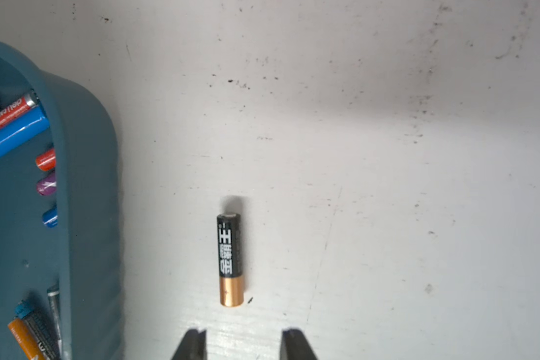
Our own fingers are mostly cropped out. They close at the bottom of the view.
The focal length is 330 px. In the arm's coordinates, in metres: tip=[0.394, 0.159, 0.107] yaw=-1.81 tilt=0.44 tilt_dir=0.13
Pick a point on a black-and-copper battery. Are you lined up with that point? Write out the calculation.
Black-and-copper battery: pixel (229, 221)
Where the gripper would land: (266, 244)
Error right in the image ≈ -0.020 m
Error up in the image ≈ 0.015 m
Image right, in the arm's axes = (cos(yaw), sin(yaw)) = (cos(-1.81), sin(-1.81)) = (-0.237, -0.972)
Image up, in the arm's axes = (-sin(yaw), cos(yaw)) = (0.972, -0.237)
Move = error right × image right + error up × image up = -0.020 × (-0.237, -0.972) + 0.015 × (0.972, -0.237) = (0.019, 0.016) m
Target = tip + move = (0.394, 0.159) + (0.019, 0.016) = (0.413, 0.175) m
Length of the move = √(0.019² + 0.016²) = 0.025 m
Lined up (within 0.02 m)? 0.025 ≥ 0.02, so no
